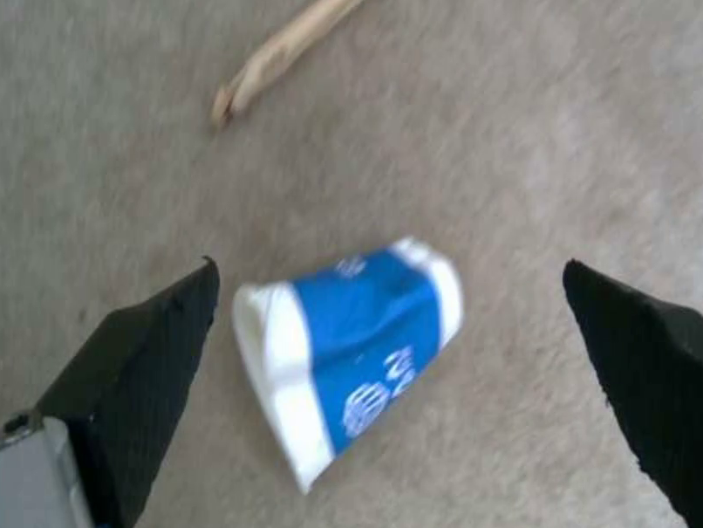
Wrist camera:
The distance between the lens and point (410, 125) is 11 inches.
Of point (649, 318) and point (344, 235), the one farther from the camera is point (344, 235).
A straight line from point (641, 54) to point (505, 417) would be 10 inches long.
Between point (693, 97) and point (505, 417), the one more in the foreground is point (505, 417).
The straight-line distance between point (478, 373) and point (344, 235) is 5 inches.
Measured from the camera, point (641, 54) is 14 inches away.
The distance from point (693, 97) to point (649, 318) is 15 inches.
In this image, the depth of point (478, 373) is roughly 12 inches.
